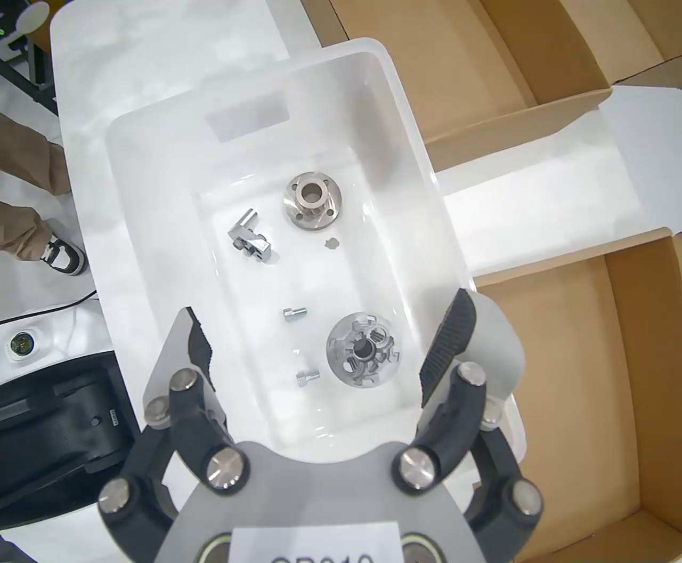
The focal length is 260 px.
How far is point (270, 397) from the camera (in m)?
0.250
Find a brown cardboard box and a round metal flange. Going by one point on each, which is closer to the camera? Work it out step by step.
Brown cardboard box: at (493, 75), depth ≈ 27.0 cm
Round metal flange: at (311, 196), depth ≈ 24.5 cm
Depths: 24.5 < 27.0
Closer: round metal flange
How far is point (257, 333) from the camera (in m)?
0.252
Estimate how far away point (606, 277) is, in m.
0.256
